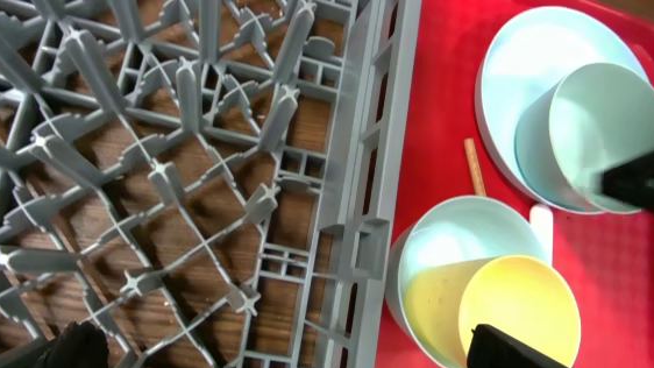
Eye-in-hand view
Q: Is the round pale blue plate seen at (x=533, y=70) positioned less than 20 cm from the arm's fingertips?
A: No
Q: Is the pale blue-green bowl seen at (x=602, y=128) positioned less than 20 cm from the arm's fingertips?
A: No
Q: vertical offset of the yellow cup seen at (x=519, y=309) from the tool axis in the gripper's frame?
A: Down by 7.4 cm
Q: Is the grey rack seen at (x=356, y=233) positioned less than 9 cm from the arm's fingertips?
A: No
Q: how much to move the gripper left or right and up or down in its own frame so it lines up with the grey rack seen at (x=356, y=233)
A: Right by 3.8 cm and down by 3.0 cm
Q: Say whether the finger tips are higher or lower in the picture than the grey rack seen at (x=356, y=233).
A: Lower
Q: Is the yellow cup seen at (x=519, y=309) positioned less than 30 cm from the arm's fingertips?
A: Yes
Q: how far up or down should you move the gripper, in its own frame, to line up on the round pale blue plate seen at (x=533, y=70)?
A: Up by 3.7 cm
